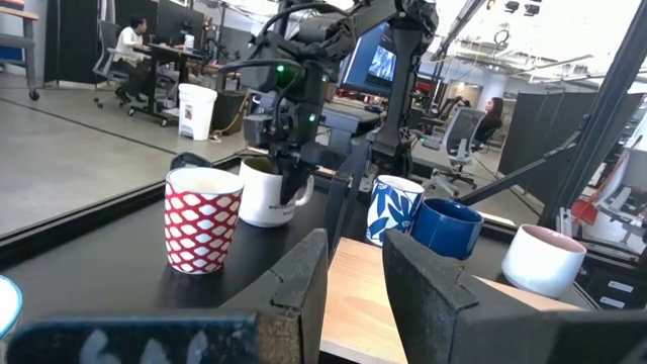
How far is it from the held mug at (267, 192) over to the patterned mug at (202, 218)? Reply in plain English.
Approximately 16 centimetres.
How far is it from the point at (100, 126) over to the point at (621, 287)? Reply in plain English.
Approximately 426 centimetres.
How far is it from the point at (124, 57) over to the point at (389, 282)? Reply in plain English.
Approximately 463 centimetres.
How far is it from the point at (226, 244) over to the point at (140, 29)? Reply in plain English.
Approximately 445 centimetres.
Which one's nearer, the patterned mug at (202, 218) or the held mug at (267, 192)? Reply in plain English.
It's the patterned mug.
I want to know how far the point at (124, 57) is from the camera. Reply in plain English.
Somewhere near 378 centimetres.
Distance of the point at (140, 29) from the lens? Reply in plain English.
I'd say 383 centimetres.
